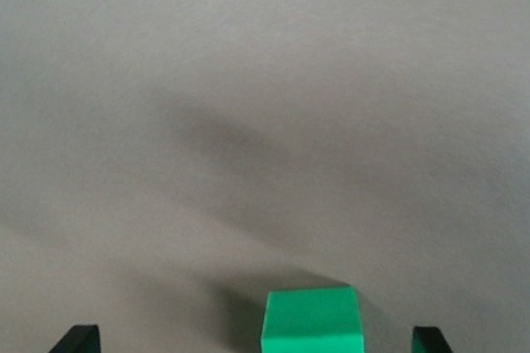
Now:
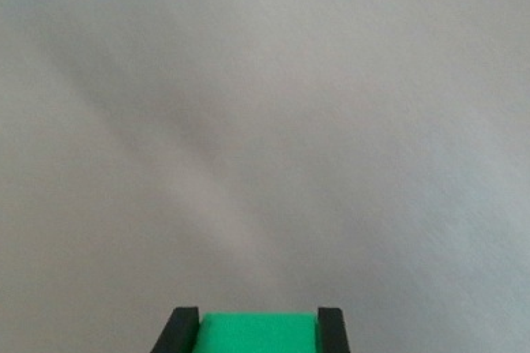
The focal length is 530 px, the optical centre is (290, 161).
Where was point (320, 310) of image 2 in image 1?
on the gripper
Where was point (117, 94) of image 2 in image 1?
[394, 251]
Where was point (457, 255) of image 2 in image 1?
out of view
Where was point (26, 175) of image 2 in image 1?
out of view
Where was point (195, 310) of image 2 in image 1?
on the gripper
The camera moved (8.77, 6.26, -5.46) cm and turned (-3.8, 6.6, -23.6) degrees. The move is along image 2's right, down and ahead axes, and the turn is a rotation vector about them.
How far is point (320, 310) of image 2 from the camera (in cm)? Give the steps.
In image 1: it moves with the camera, so can't triangulate
Depth by eye ≈ 16.0 cm
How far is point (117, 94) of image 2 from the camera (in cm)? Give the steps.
In image 1: (394, 251)
Lens distortion: small
Corrected for the turn = (394, 251) rotated by (3.8, -6.6, 23.6) degrees = (296, 236)
Parallax in x = 296 - 117 = 179 px
Pixels from centre = 296 - 290 = 6 px
Depth = (focal length * move right - pixels from centre * move ahead) / parallax = (530 * 8.77 - 6 * (-5.46)) / 179 = (4648.1 - (-32.76)) / 179 = 4680.86 / 179 = 26.2 cm
